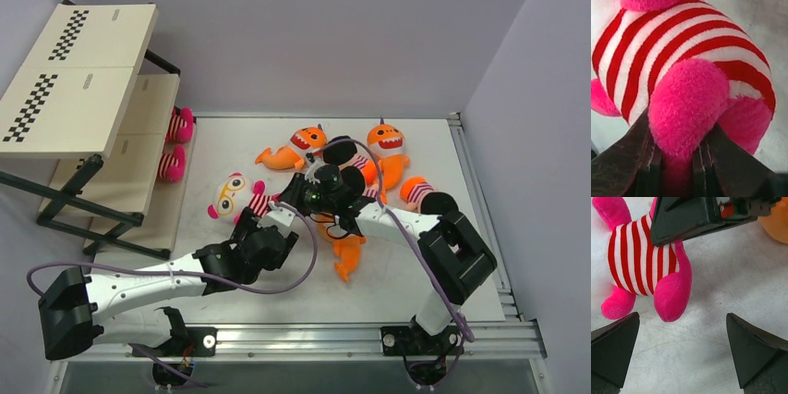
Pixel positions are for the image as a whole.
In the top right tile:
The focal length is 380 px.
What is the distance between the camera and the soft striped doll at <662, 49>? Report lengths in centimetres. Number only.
14
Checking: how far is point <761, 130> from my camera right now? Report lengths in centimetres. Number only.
14
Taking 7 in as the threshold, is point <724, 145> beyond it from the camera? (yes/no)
no
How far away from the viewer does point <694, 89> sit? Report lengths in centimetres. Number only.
11
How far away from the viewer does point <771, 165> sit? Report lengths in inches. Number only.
11
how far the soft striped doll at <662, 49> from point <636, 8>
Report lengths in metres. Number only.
0.02
